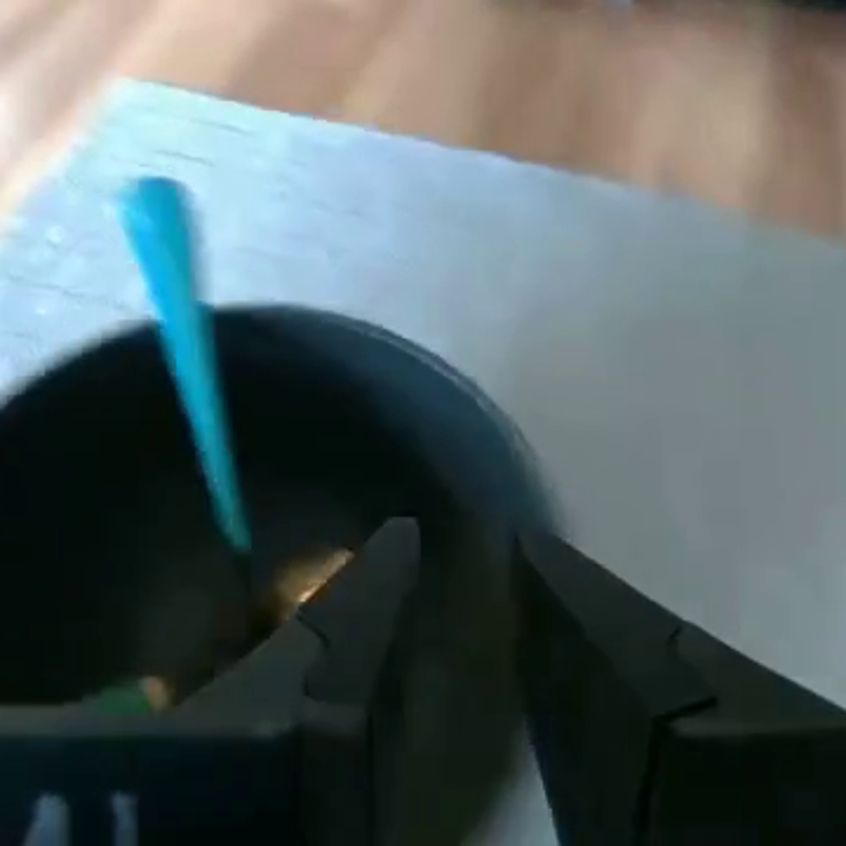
tool tip to the blue utensil at (x=189, y=353), in tool frame
Roughly is fine.
65 mm to the left / 8 mm up / 89 mm forward
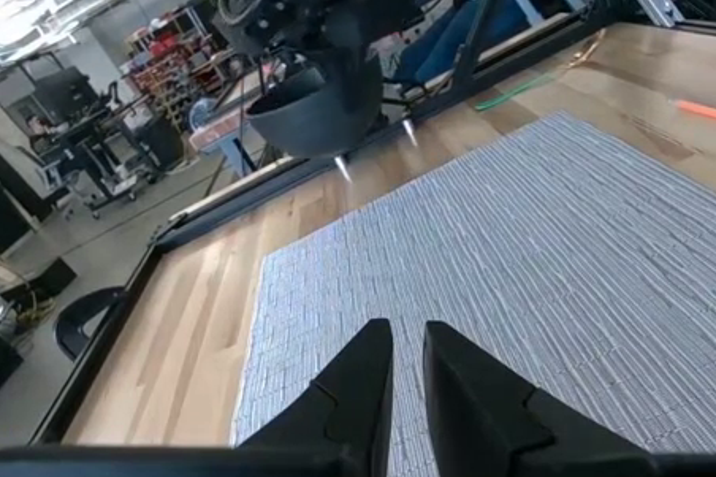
tool tip to the bowl at (x=314, y=114), in tool frame
Roughly is fine.
59 mm to the left / 20 mm up / 373 mm forward
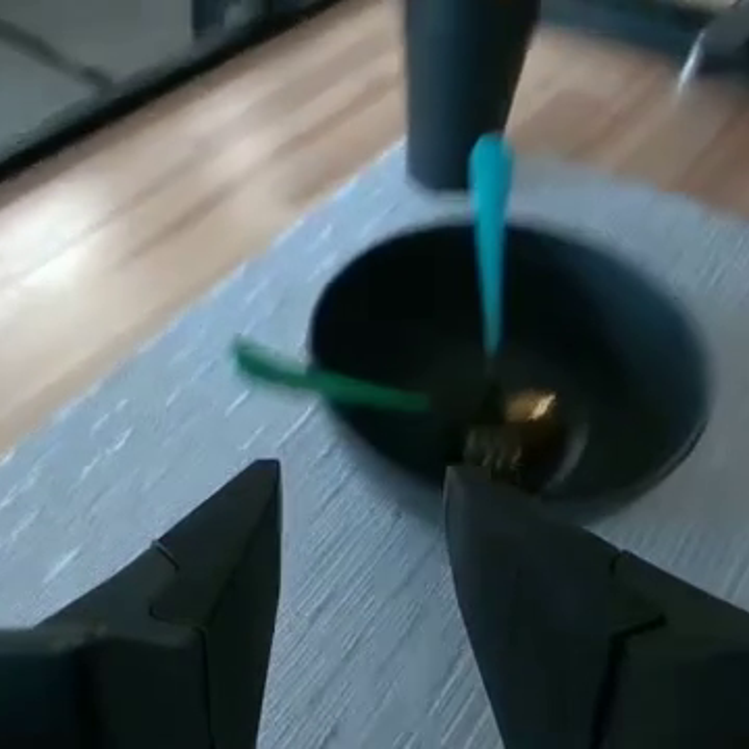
tool tip to the blue utensil at (x=489, y=229), in tool frame
Roughly is fine.
67 mm to the right / 16 mm up / 207 mm forward
